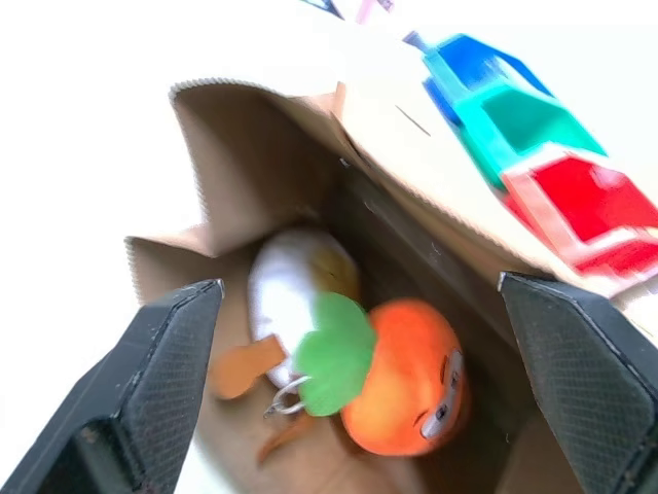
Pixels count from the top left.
Taking 30 centimeters as the threshold, is the spot at pixel (305, 354) beyond it from the camera?
Answer:
Nope
From this vantage point, how far off is the spot at pixel (385, 378)? Reply in plain English.
Answer:
Close to 16.8 centimeters.
Which has the lower depth value, the spot at pixel (238, 309) or the spot at pixel (158, 311)? Reply in plain English.
Answer:
The spot at pixel (158, 311) is nearer.
Kindly provide the distance between the white egg located at (291, 295) and the spot at pixel (238, 309). Reply in plain English.
Answer:
Close to 2.7 centimeters.
